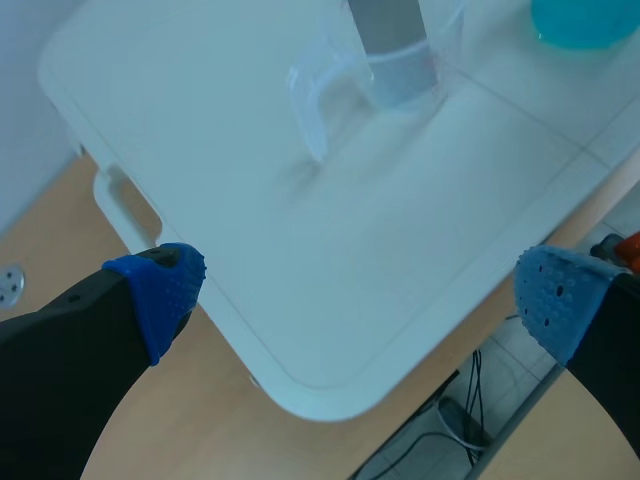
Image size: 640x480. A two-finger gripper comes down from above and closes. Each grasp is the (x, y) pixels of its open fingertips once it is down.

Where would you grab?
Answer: [[337, 130], [379, 39]]

